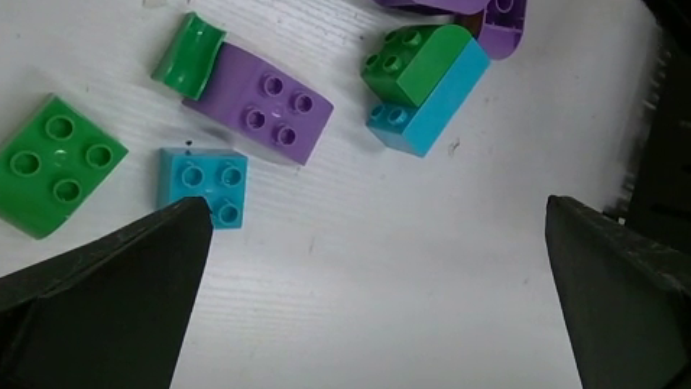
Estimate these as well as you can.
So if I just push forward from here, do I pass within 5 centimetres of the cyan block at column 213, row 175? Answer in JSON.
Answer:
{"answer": false}
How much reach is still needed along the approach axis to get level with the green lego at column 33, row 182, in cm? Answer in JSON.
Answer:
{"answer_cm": 3.2}
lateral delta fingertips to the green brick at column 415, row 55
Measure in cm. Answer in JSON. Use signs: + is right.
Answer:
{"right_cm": 1.5}
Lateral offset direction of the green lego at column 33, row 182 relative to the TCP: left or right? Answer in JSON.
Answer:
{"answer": "left"}
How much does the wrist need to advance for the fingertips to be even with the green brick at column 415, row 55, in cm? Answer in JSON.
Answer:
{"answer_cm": 11.8}
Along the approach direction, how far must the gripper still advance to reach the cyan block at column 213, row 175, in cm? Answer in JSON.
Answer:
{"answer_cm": 5.5}
